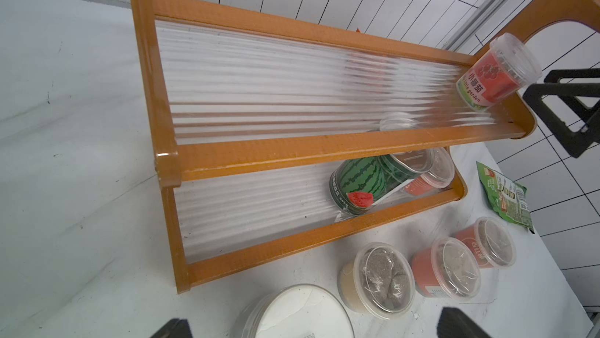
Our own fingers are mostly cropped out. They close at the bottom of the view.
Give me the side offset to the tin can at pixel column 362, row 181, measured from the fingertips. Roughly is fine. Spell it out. Eight centimetres to the right.
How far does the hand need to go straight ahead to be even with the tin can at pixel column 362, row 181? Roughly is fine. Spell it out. Twenty centimetres.
